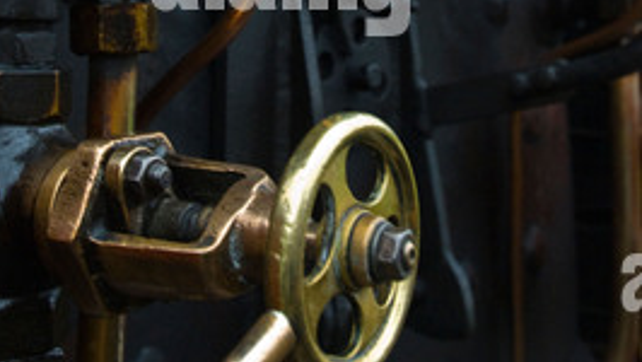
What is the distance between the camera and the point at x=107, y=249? It's roughly 65.9cm from the lens.
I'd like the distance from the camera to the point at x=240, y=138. I'd say 87.7cm.
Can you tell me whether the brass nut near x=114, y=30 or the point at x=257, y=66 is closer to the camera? The brass nut near x=114, y=30 is closest.
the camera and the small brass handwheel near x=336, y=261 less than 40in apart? yep
